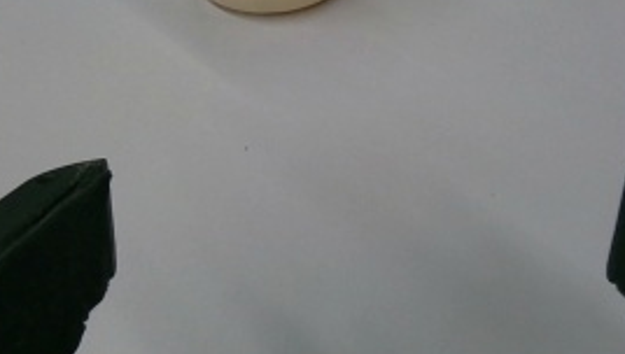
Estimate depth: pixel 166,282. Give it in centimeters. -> From the viewpoint of this photo, pixel 166,282 is 18.8 centimetres away.
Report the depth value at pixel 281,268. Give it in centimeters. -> In this image, the depth of pixel 281,268 is roughly 18.9 centimetres.
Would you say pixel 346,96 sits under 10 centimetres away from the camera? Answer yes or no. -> No.
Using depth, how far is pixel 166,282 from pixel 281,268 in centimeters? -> Measured in 3D, the distance from pixel 166,282 to pixel 281,268 is 4.2 centimetres.
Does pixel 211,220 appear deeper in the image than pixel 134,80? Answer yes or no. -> No.
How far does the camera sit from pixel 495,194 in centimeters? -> In this image, the depth of pixel 495,194 is roughly 20.3 centimetres.
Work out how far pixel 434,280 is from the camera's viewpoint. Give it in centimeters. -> By my estimate, pixel 434,280 is 18.3 centimetres from the camera.
